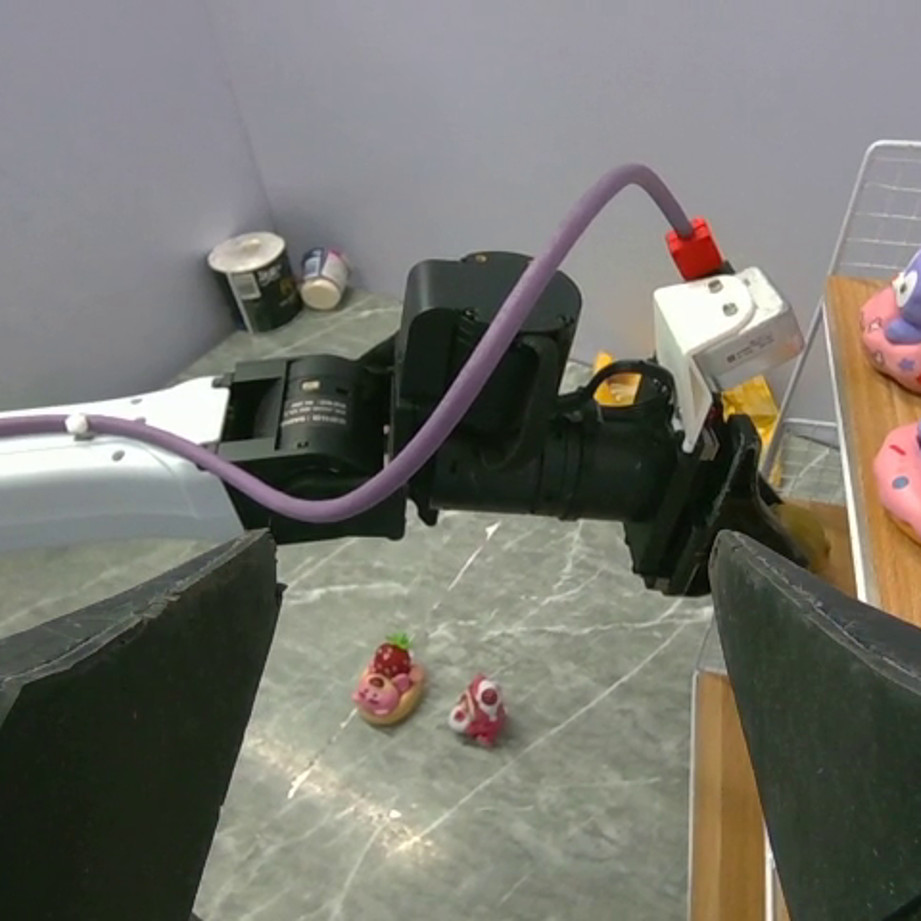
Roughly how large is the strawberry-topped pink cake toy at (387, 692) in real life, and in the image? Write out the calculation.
Actual size ~ 6.5 cm
Edge pixels: (369, 722), (410, 655)
Size in the image = sqrt((410 - 369)**2 + (722 - 655)**2) = 79 px
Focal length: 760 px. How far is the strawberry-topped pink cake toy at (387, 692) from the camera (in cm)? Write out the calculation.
Distance from the camera = focal length * actual size / size in the image = 760 * 6.5 / 79 = 62.5 cm
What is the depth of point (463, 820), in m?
0.594
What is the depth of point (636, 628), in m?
0.709
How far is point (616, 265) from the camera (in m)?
0.867
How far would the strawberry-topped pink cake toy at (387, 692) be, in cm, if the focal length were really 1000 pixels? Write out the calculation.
Distance from the camera = focal length * actual size / size in the image = 1000 * 6.5 / 79 = 82.3 cm
